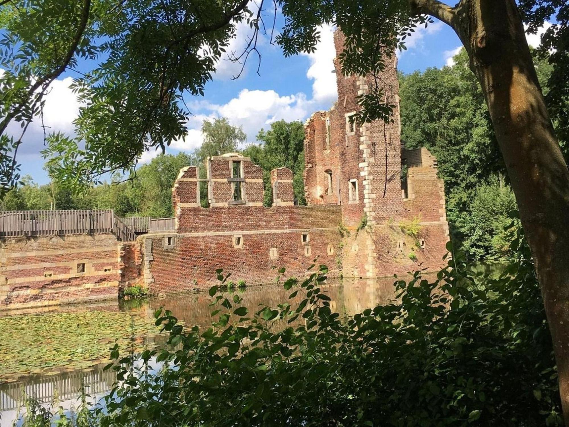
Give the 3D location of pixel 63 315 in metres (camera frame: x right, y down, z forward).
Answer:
(-6.20, 2.87, 14.08)

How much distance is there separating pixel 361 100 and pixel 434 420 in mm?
3151

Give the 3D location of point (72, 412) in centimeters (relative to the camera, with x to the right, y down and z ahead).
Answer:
(-237, 222, 559)

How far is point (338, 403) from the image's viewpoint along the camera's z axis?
3098mm

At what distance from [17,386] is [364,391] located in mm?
6577

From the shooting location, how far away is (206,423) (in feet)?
9.28

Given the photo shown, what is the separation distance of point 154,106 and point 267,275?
16105mm

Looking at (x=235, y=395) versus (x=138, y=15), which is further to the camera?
(x=138, y=15)

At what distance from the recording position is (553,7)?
6.02 m

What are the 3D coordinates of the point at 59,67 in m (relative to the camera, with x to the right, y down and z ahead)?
(-1.40, -0.91, 3.12)

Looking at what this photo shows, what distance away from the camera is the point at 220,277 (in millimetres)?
3240

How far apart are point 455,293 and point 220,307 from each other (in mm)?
10319

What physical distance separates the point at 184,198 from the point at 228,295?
4467mm

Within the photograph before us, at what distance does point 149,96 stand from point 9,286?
14349 mm

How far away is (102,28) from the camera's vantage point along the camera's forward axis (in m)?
4.06

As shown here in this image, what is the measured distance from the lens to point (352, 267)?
19.9 meters

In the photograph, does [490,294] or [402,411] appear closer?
[402,411]

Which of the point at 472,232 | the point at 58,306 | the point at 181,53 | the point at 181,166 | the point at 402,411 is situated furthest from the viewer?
the point at 181,166

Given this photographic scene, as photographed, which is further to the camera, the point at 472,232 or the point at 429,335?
the point at 472,232

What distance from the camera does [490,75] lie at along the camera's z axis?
2.26m

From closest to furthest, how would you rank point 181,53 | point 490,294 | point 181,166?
point 181,53, point 490,294, point 181,166

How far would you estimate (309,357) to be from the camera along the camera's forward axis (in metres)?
3.35

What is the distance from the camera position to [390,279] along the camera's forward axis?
18.3 m
